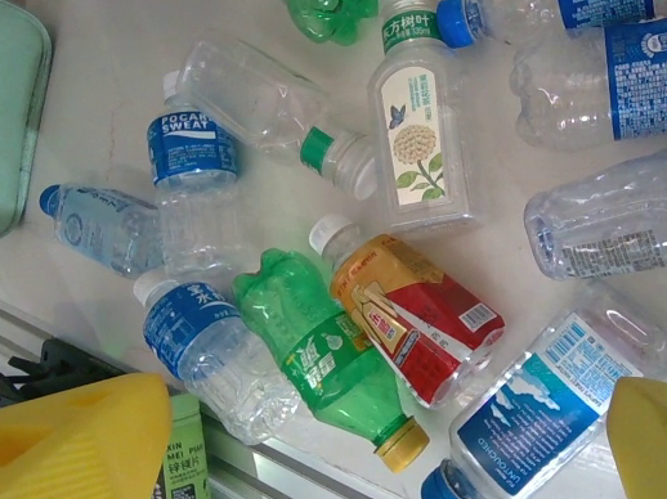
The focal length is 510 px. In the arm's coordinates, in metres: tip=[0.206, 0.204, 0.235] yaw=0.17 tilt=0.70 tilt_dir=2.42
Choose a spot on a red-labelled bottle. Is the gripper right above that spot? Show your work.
Red-labelled bottle: pixel (416, 318)
Going straight down, the gripper lands at: (560, 304)
Error right in the image ≈ -0.068 m
Error up in the image ≈ -0.009 m
Image right, in the arm's axes = (cos(yaw), sin(yaw)) = (cos(0.17), sin(0.17)) = (0.986, 0.169)
Image up, in the arm's axes = (-sin(yaw), cos(yaw)) = (-0.169, 0.986)
Move = error right · image right + error up · image up = -0.068 · (0.986, 0.169) + (-0.009) · (-0.169, 0.986) = (-0.066, -0.020) m
New position = tip + move = (0.206, 0.204) + (-0.066, -0.020) = (0.140, 0.184) m
Length of the move = √((-0.066)² + (-0.020)²) = 0.069 m
Lined up (within 0.02 m)? 0.069 ≥ 0.02, so no
